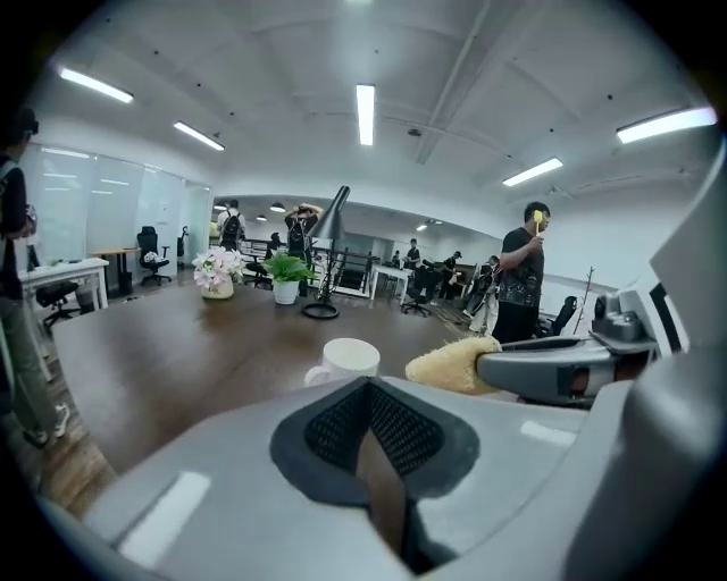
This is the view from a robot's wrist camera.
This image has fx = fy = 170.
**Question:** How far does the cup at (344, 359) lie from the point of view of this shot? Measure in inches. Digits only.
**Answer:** 8.6

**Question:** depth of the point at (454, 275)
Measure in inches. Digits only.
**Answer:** 157.9

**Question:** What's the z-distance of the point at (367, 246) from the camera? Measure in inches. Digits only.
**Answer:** 182.5

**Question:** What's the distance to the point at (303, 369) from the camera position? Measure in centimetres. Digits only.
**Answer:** 30.8

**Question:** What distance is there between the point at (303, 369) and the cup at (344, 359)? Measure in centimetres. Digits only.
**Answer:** 14.3

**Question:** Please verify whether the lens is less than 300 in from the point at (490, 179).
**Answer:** Yes

